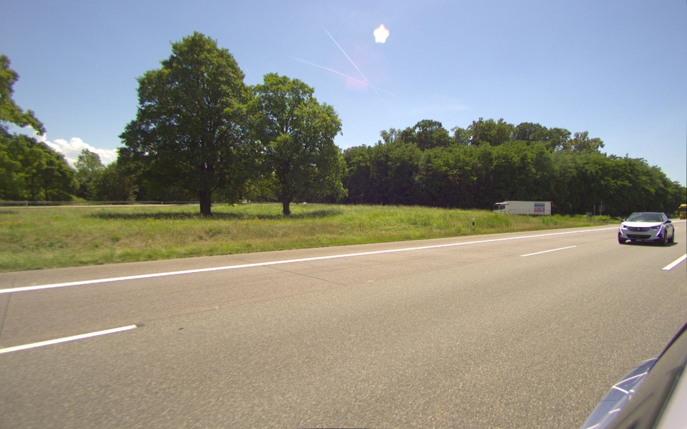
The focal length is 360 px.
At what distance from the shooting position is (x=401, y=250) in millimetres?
13317

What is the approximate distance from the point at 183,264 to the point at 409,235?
12559 millimetres

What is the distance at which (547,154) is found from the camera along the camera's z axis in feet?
260

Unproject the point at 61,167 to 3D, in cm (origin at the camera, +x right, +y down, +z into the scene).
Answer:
(-5176, -767, 6612)

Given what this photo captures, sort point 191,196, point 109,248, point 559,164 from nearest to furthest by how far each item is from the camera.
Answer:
point 109,248, point 191,196, point 559,164

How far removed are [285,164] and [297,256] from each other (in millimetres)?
24197

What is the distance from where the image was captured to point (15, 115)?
2998cm

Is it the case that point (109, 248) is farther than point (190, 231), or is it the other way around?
point (190, 231)

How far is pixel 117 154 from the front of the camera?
34235 millimetres

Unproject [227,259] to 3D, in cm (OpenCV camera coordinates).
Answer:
(-344, 144, 1099)

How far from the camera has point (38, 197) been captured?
64.2m

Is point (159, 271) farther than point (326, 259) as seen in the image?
No

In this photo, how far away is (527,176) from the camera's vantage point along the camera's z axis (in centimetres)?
7610

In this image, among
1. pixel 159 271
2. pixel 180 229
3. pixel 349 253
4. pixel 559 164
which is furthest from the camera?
pixel 559 164

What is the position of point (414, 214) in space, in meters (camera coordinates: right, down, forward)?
(6.42, 0.34, 30.18)

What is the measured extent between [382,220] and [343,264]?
16.5 metres

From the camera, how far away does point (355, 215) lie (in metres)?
30.0

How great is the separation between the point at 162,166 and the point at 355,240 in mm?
28335

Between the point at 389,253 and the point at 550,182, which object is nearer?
the point at 389,253

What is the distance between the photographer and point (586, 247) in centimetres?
1434

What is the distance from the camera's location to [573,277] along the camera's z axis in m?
7.95

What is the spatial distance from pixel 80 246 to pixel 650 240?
25.2 meters

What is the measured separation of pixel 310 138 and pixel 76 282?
2707 centimetres
